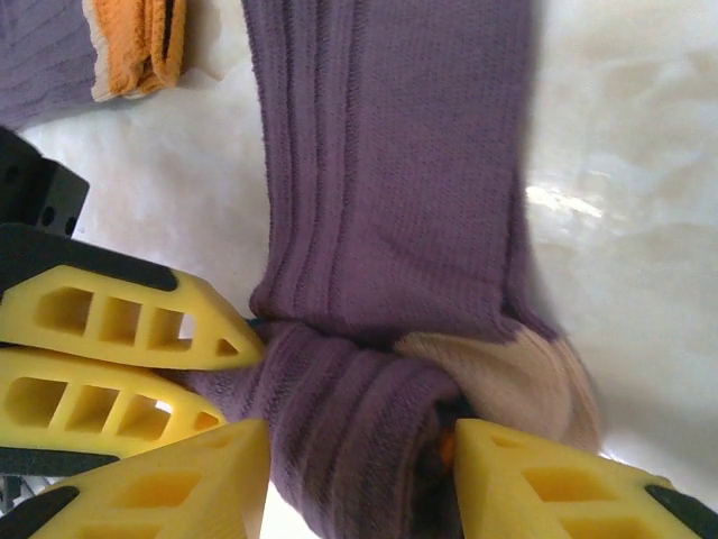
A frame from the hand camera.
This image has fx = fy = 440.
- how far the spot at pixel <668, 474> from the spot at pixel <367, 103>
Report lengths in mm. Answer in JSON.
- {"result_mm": 115}
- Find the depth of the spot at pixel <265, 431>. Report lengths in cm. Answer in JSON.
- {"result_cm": 9.0}
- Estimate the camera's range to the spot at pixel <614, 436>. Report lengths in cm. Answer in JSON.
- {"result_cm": 10.2}
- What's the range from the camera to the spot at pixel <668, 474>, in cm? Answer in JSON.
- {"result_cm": 9.7}
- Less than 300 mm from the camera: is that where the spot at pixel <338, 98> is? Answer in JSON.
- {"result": true}
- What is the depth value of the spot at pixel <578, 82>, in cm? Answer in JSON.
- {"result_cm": 9.7}
